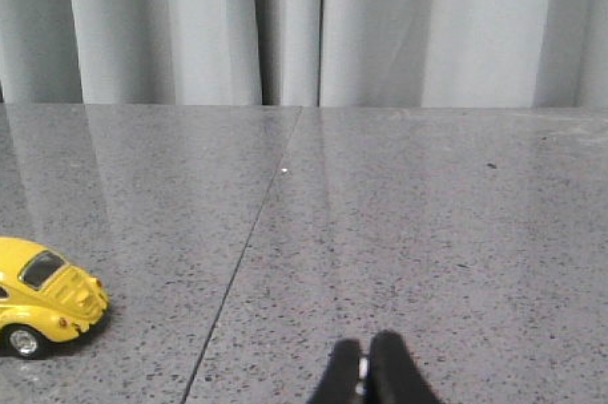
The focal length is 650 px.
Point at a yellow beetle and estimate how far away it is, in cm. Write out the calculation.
Pixel: (15, 295)
Opposite edges: (12, 348), (33, 241)
Span in the image = √((33 - 12)² + (348 - 241)²) = 109 px
Actual span ≈ 4.8 cm
Depth = focal length × actual span / span in the image = 650 × 4.8 / 109 = 28.6 cm
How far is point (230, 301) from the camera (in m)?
0.325
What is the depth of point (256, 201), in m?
0.445
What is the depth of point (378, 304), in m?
0.322
